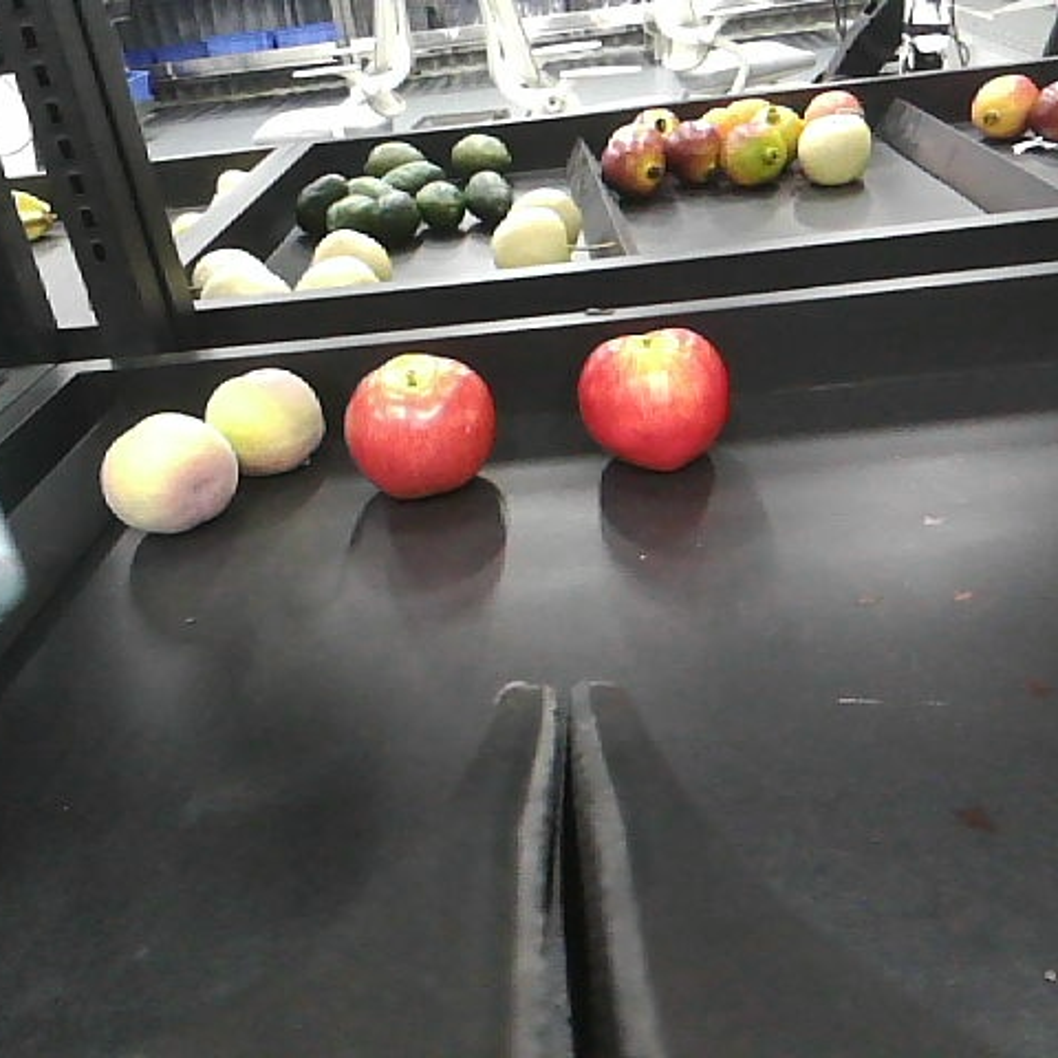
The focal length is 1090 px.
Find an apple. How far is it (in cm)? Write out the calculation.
Position in the image: (422, 419)
Edge pixels: (344, 426), (494, 426)
Size in the image = 494 - 344 = 150 px
Actual size ≈ 9.7 cm
Distance from the camera = focal length × actual size / size in the image = 1090 × 9.7 / 150 = 70.5 cm
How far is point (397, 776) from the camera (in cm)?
49.7
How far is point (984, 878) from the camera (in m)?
0.411
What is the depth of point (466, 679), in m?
0.554
